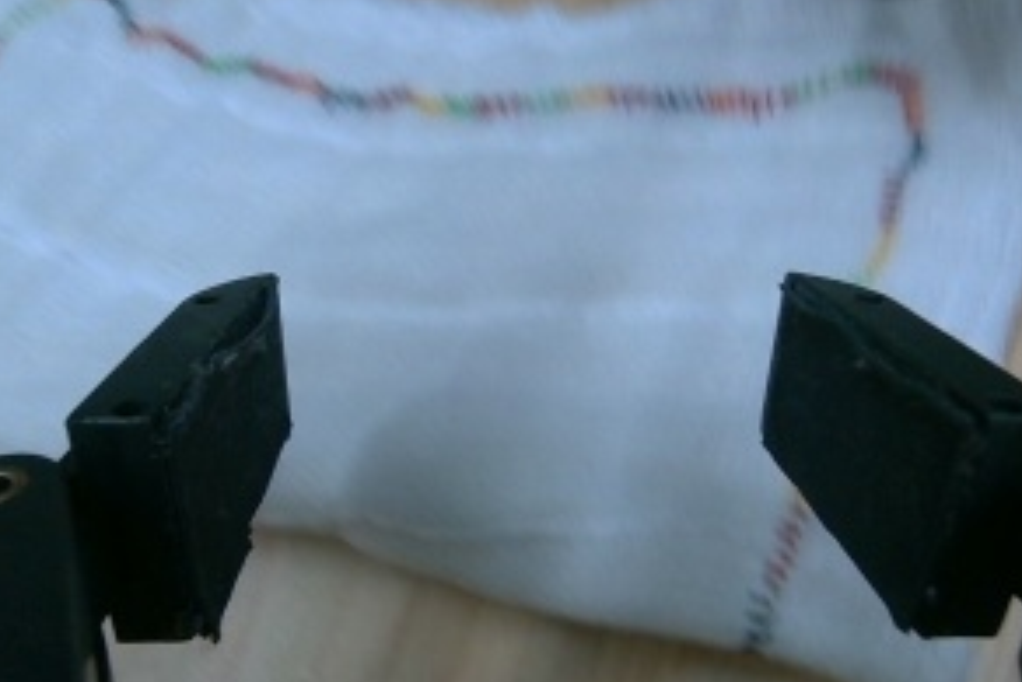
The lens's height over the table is 13.7 cm.
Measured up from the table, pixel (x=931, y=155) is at 0.0 cm.
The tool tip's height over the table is 3.2 cm.
